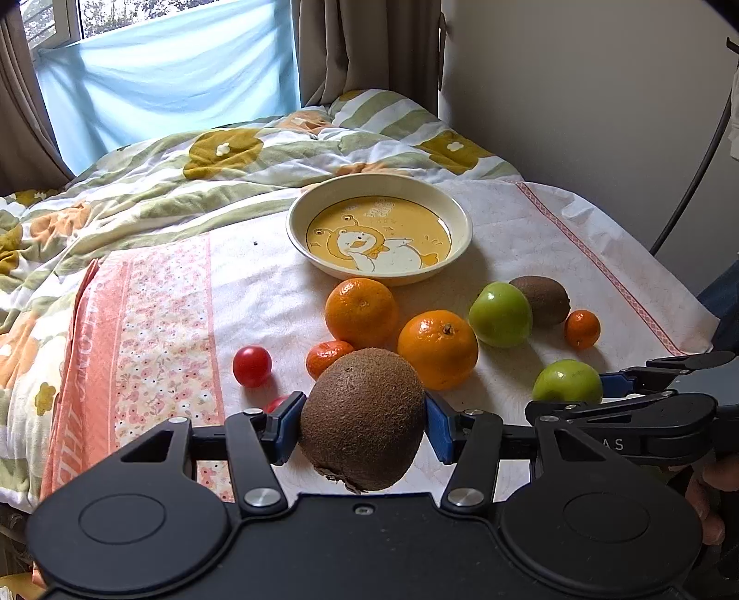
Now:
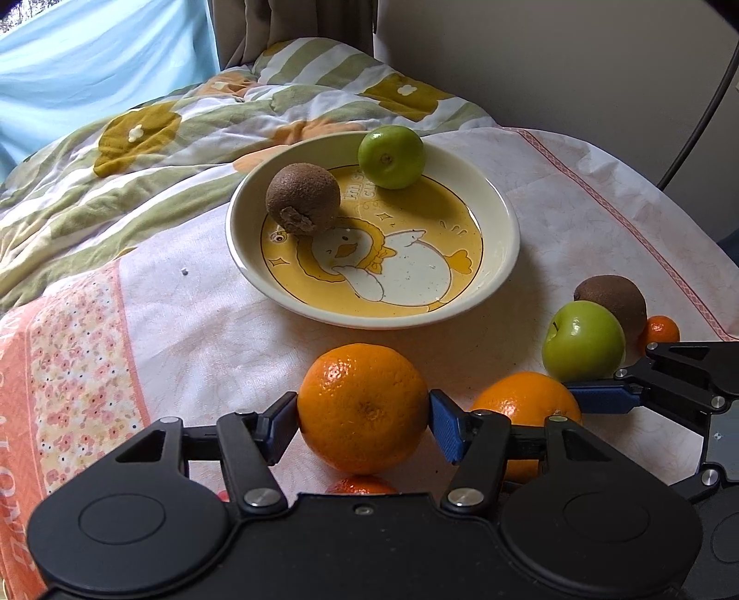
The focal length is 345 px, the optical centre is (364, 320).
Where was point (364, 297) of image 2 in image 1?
[361, 269]
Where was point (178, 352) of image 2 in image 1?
[241, 284]
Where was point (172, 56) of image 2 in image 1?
[260, 86]
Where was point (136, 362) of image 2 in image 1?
[213, 286]
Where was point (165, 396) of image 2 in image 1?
[227, 305]
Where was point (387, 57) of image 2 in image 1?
[449, 114]
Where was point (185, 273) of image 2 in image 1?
[255, 243]
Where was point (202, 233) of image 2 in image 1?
[270, 224]
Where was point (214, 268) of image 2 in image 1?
[275, 244]
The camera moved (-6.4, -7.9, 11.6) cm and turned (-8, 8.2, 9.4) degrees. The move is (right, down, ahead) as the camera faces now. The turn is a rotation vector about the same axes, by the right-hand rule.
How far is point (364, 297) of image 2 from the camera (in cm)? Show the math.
Same point in image 1: (361, 269)
Lens distortion: small
Corrected for the turn = (361, 269) rotated by (8, -8.2, -9.4) degrees = (298, 223)
Disparity in y = 223 - 297 = -74 px
Pixels from centre = 223 - 320 = -97 px
Depth = (focal length * move down - pixels from centre * move ahead) / disparity = (345 * (-7.9) - (-97) * 11.6) / (-74) = (-2725.5 - (-1125.2)) / (-74) = -1600.3 / (-74) = 21.6 cm
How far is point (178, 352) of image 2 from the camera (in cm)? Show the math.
Same point in image 1: (241, 284)
Lens distortion: too large to triangulate
Depth: about 19.8 cm
